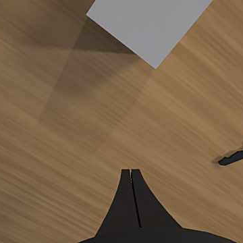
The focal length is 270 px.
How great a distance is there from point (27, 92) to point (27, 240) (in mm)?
122

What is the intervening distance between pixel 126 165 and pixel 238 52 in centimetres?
9.6

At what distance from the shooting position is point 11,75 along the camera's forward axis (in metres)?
0.148

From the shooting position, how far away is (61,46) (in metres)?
0.143

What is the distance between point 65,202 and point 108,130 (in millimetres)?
66

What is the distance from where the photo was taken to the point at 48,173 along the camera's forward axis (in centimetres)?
17.8

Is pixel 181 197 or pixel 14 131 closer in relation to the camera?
pixel 14 131

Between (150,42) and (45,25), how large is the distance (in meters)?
0.060

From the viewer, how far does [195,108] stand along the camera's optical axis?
0.533 ft

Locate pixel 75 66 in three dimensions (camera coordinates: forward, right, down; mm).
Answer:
(148, -26, -31)

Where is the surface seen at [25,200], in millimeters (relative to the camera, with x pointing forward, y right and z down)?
(187, -69, 56)

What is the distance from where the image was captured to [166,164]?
179 mm

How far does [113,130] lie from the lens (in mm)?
166

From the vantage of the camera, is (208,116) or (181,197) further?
(181,197)

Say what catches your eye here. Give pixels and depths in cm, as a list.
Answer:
- block (148,23): 11.1 cm

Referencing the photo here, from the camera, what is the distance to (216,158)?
17.9 cm

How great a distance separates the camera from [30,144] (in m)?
0.168

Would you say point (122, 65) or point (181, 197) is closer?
point (122, 65)
